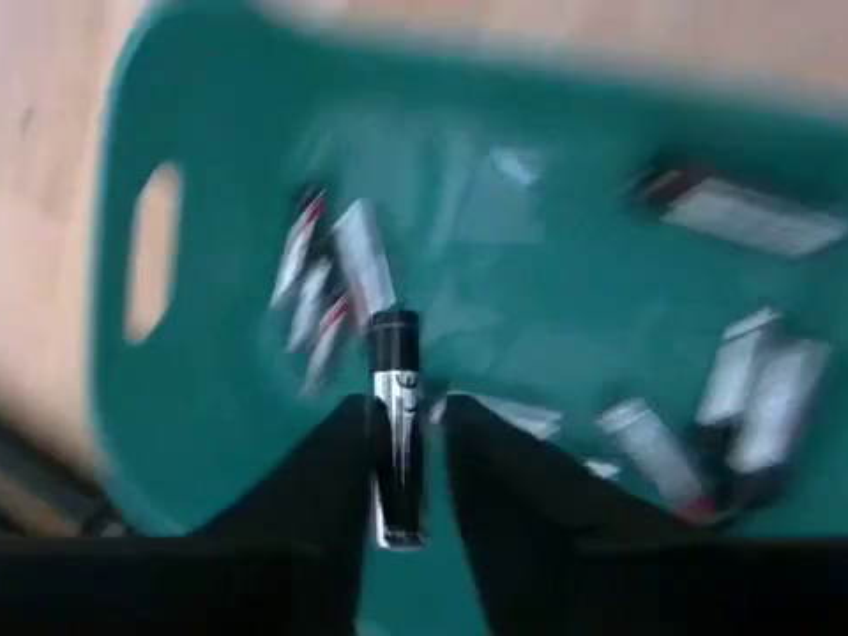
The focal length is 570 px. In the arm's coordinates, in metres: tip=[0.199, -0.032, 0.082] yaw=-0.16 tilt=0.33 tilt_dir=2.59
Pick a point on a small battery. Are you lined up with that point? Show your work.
Small battery: at (785, 387)
Where the gripper would land: (406, 424)
Error right in the picture ≈ 0.093 m
Error up in the picture ≈ -0.013 m (measured in the arm's xy plane; from this camera angle, the point appears above the landing spot)
Picture right, in the arm's axes = (cos(yaw), sin(yaw)) = (cos(-0.16), sin(-0.16)) = (0.987, -0.159)
Picture up, in the arm's axes = (-sin(yaw), cos(yaw)) = (0.159, 0.987)
Move = error right × picture right + error up × picture up = 0.093 × (0.987, -0.159) + (-0.013) × (0.159, 0.987) = (0.090, -0.028) m
New position = tip + move = (0.199, -0.032) + (0.090, -0.028) = (0.289, -0.060) m
Distance to move = √(0.090² + (-0.028)²) = 0.094 m
Lined up (within 0.02 m)? 0.094 ≥ 0.02, so no
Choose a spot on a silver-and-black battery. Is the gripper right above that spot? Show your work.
Silver-and-black battery: at (393, 325)
Where the gripper would land: (406, 424)
Error right in the picture ≈ -0.003 m
Error up in the picture ≈ 0.019 m
Picture right, in the arm's axes = (cos(yaw), sin(yaw)) = (cos(-0.16), sin(-0.16)) = (0.987, -0.159)
Picture up, in the arm's axes = (-sin(yaw), cos(yaw)) = (0.159, 0.987)
Move = error right × picture right + error up × picture up = -0.003 × (0.987, -0.159) + 0.019 × (0.159, 0.987) = (0.000, 0.019) m
New position = tip + move = (0.199, -0.032) + (0.000, 0.019) = (0.199, -0.013) m
Distance to move = √(0.000² + 0.019²) = 0.019 m
Lined up (within 0.02 m)? 0.019 < 0.02, so yes
